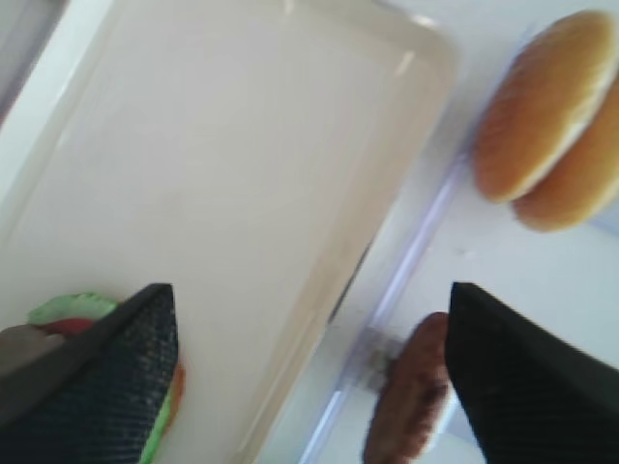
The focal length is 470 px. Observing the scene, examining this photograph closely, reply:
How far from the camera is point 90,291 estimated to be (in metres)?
0.32

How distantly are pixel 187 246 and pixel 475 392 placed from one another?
0.790 ft

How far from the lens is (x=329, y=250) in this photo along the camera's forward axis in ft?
0.99

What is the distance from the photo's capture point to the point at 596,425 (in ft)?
0.20

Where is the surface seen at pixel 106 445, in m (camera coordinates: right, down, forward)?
(-0.036, 0.040, 0.084)

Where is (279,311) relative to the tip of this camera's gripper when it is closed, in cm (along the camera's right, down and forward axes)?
(-2.1, 3.6, 18.1)

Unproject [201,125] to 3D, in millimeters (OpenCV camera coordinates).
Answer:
(-74, -61, 316)

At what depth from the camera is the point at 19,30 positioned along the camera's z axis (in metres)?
0.34

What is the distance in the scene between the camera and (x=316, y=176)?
30.5cm

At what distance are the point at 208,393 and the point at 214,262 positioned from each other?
0.08 metres

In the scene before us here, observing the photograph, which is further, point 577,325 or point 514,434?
point 577,325

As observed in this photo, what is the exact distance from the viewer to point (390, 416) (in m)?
0.22

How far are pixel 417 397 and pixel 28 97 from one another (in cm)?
30.3

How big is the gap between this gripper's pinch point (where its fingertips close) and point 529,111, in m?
0.14

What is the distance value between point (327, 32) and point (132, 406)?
0.880ft

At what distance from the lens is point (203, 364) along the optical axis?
307 millimetres

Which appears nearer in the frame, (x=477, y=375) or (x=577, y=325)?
(x=477, y=375)

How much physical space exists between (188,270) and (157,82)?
12.9 centimetres

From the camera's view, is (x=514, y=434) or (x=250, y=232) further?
(x=250, y=232)

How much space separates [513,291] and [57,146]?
31.5 centimetres

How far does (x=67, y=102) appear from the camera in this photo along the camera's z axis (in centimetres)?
32.9

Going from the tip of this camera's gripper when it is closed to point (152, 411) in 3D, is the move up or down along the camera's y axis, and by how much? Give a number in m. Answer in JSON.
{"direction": "down", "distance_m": 0.018}

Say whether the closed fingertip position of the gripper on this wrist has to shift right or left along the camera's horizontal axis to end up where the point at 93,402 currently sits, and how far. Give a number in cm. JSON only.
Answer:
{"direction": "left", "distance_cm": 3.6}

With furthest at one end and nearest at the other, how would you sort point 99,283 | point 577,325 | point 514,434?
point 99,283 > point 577,325 > point 514,434

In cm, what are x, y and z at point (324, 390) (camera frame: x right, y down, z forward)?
(0.8, 11.0, 30.1)

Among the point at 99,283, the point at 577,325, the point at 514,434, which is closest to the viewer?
the point at 514,434

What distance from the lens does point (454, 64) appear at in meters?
0.28
